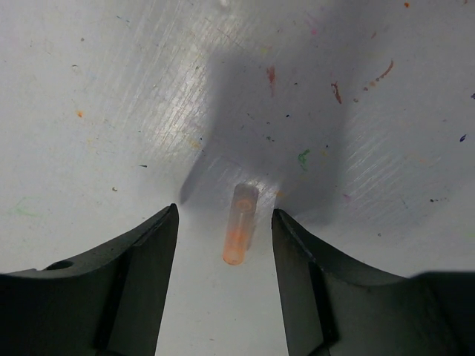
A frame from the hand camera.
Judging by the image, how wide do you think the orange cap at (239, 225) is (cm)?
Probably around 1.4 cm.
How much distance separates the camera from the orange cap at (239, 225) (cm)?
About 16.0 cm.
